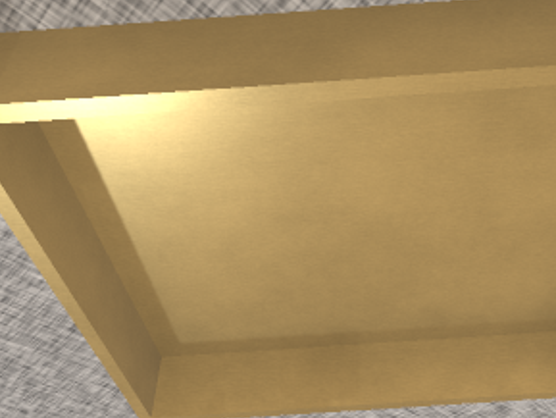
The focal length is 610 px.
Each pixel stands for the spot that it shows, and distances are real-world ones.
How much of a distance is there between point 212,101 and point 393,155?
81 mm

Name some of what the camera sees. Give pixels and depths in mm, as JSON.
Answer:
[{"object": "tray", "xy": [385, 191], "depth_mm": 239}]

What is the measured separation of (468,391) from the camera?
0.28 m

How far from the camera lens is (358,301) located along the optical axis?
288mm

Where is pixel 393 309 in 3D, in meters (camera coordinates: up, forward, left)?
(-0.048, 0.291, -0.056)

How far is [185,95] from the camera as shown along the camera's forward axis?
17.2cm

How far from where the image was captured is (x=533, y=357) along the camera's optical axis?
29.2 cm

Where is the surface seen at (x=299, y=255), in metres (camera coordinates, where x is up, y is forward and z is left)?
(-0.020, 0.266, -0.010)

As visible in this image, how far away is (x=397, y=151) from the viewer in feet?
0.74

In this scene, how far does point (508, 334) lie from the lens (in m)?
0.30

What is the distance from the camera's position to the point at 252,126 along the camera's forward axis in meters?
0.22

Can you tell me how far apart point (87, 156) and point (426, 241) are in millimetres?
137

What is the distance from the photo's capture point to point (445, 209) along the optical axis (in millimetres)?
244
